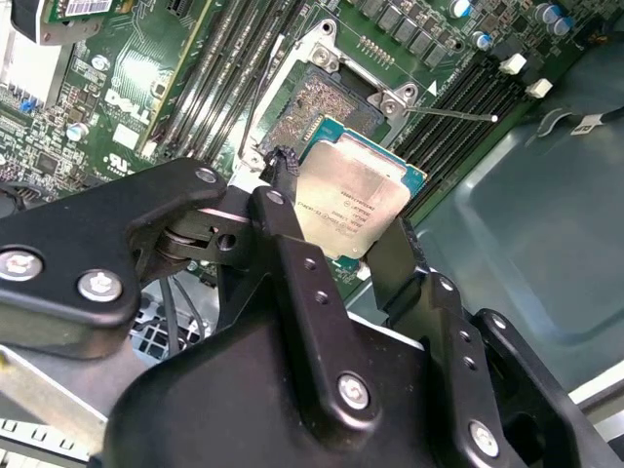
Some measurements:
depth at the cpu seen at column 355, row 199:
0.150 m
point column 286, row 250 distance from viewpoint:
0.089 m
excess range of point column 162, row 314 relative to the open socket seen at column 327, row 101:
0.096 m
